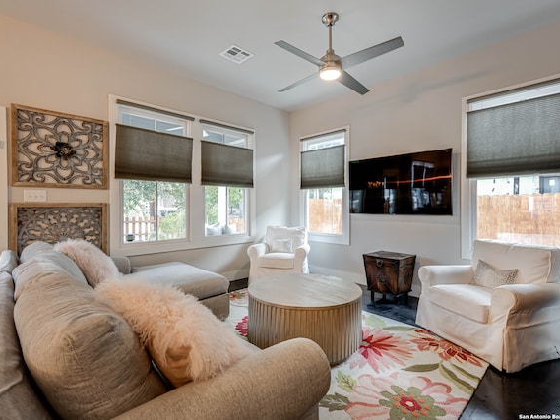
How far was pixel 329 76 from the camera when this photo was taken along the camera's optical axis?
2639 mm

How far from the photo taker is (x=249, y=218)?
4858 mm

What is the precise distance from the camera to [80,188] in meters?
3.26

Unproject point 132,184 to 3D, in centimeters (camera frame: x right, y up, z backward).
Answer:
(-186, 32, -369)

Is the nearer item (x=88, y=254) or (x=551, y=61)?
(x=88, y=254)

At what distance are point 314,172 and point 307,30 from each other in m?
2.41

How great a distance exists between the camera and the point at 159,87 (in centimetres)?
383

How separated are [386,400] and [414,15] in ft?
10.6

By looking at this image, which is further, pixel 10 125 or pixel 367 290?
pixel 367 290

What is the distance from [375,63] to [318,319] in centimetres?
317

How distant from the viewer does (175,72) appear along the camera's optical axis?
3.91 meters

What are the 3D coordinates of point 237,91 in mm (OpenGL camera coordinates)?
(-657, 1855, -4522)

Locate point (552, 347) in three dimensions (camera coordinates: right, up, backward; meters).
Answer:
(2.13, -1.07, -2.17)

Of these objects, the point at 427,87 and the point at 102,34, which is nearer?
the point at 102,34

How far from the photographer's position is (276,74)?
3.91 m

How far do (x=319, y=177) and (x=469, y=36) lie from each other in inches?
105

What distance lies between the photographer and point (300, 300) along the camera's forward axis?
2236mm

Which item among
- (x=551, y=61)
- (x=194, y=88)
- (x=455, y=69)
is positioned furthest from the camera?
(x=194, y=88)

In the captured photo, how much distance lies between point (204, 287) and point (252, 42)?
2.68m

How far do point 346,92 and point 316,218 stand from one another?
84.2 inches

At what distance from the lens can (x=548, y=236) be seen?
9.40 ft

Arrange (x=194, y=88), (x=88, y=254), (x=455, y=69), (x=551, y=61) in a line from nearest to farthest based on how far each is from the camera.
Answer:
(x=88, y=254) < (x=551, y=61) < (x=455, y=69) < (x=194, y=88)

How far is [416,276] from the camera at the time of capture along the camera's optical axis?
12.5ft
